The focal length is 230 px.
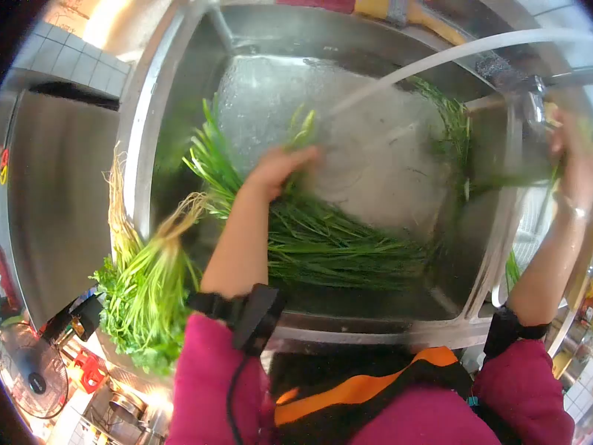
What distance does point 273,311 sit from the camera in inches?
8.03

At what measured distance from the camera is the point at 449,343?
0.297m

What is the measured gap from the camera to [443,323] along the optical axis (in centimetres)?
31.0

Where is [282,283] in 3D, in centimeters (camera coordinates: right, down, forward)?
(-2.4, 10.1, 37.2)

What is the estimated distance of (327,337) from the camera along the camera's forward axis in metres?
0.290

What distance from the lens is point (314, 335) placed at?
0.953 ft

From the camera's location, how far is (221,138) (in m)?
0.349

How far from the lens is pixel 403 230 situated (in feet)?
1.248

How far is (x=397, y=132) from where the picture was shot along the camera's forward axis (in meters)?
0.373

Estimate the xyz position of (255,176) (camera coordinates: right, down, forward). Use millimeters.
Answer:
(-57, -63, 307)

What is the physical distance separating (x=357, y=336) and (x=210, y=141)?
387 millimetres

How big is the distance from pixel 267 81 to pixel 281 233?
0.857 feet

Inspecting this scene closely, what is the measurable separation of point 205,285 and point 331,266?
0.205 meters

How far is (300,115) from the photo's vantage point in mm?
341

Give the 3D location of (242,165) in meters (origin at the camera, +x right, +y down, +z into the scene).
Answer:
(-0.087, -0.092, 0.354)
